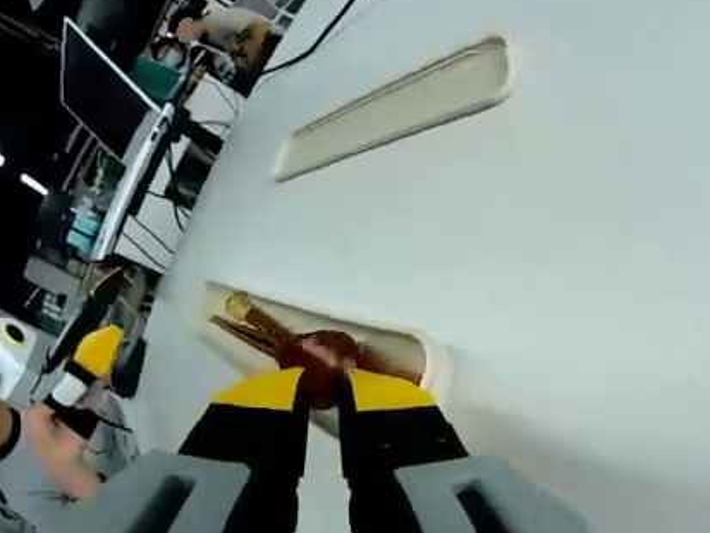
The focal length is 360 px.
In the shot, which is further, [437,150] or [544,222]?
[437,150]

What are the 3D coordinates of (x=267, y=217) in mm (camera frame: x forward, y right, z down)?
(273, -68, -37)

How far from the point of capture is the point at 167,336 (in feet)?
1.130

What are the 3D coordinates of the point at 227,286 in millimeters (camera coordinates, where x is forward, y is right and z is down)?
(276, -100, 18)

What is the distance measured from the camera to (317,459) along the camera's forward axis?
144mm

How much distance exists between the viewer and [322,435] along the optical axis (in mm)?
147

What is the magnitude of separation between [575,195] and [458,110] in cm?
8.2

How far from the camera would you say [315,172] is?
9.69 inches

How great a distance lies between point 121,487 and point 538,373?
0.110 metres

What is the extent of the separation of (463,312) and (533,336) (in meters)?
0.029

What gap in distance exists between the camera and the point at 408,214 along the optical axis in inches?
6.47

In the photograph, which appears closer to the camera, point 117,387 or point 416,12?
point 416,12

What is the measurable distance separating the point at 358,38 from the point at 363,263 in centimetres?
24.4

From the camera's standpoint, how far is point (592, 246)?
3.84 inches

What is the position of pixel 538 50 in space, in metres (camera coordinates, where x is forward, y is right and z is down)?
(0.134, 0.091, -0.098)

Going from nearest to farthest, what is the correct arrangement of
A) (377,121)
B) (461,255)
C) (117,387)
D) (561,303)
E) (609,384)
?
(609,384)
(561,303)
(461,255)
(377,121)
(117,387)

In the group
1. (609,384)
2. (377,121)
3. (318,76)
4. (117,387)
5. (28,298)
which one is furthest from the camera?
(28,298)

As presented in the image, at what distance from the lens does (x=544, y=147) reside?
121 mm

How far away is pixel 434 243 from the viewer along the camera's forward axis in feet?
0.482

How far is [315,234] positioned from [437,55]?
5.30 inches

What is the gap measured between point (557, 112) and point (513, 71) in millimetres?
40

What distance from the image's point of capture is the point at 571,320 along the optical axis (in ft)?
0.313
